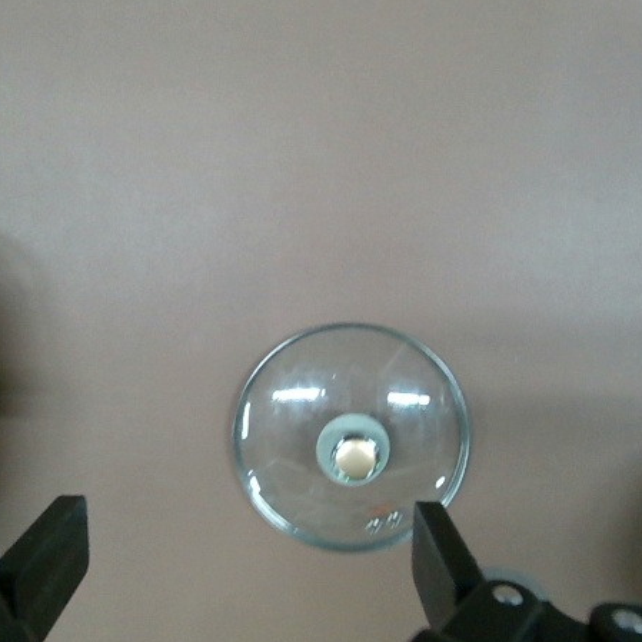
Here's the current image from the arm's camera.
Estimate the distance from the camera to the lid located at <353, 422>. Answer in meters.
Answer: around 0.530m
Relative to the gripper, how far over to the left or right is the lid located at <353, 422>? Answer in meters.
Answer: right by 0.074m
